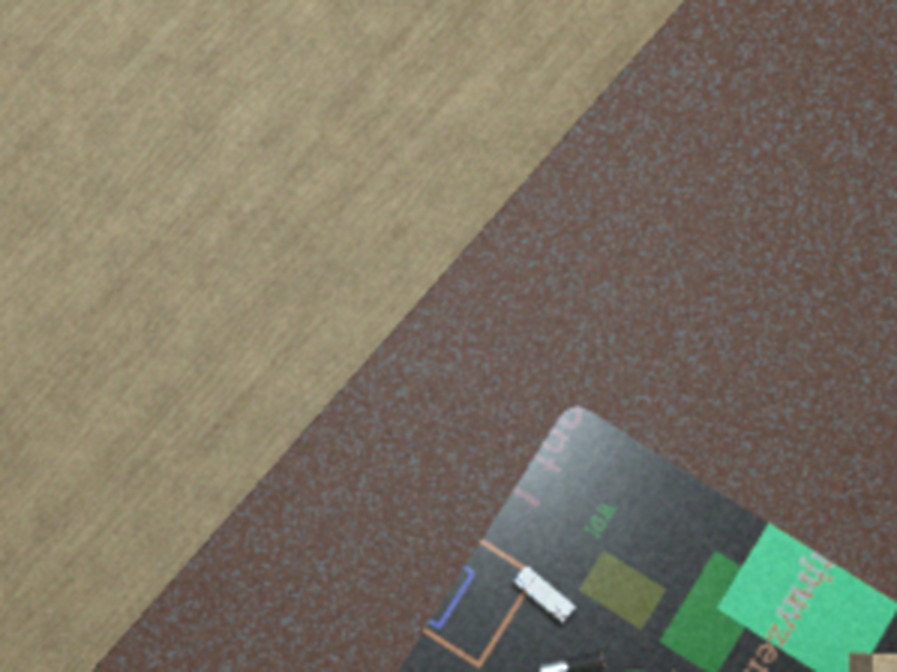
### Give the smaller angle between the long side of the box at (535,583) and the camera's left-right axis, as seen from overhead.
40°

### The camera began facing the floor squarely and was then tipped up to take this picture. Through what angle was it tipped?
12°

